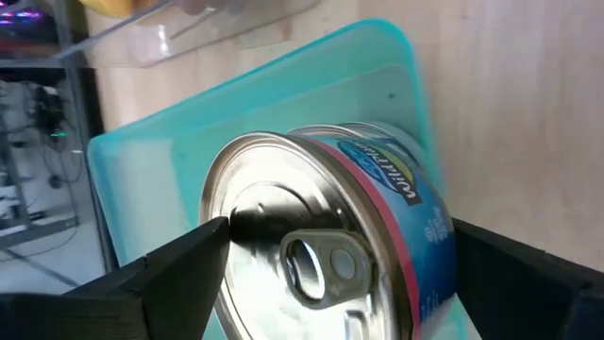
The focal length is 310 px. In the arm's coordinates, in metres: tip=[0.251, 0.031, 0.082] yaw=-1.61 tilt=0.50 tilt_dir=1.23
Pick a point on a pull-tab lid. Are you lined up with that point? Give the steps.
Pull-tab lid: at (329, 246)
Spot straight below the gripper: (332, 226)
Offset right in the picture ≈ 0.009 m
Offset up in the picture ≈ 0.004 m
Picture right, in the arm's axes = (cos(yaw), sin(yaw)) = (cos(-1.61), sin(-1.61)) = (-0.039, -0.999)
Picture up, in the arm's axes = (-sin(yaw), cos(yaw)) = (0.999, -0.039)
Move = offset right · picture right + offset up · picture up = 0.009 · (-0.039, -0.999) + 0.004 · (0.999, -0.039) = (0.004, -0.009) m
Target = tip + move = (0.251, 0.031) + (0.004, -0.009) = (0.255, 0.022) m
Distance to move = √(0.004² + (-0.009)²) = 0.010 m
Lined up (within 0.02 m)? 0.010 < 0.02, so yes
